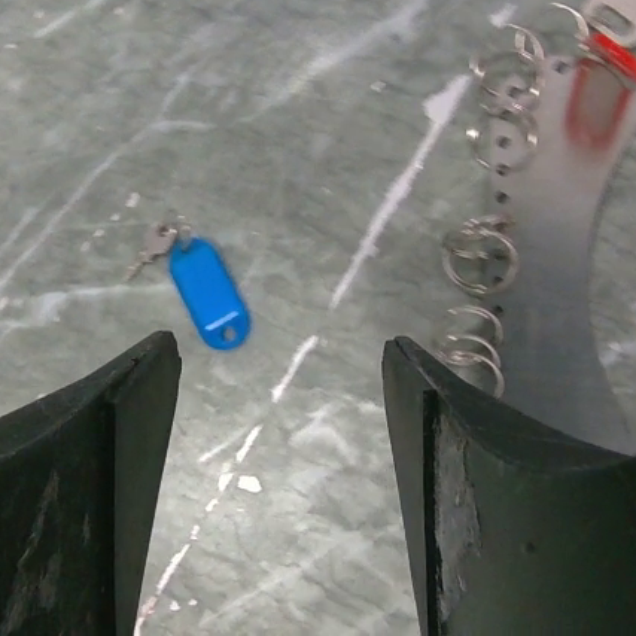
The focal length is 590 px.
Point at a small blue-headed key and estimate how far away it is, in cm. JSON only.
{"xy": [218, 309], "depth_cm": 23.4}
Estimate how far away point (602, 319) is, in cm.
19.6
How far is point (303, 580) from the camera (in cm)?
21.9
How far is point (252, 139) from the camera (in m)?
0.24
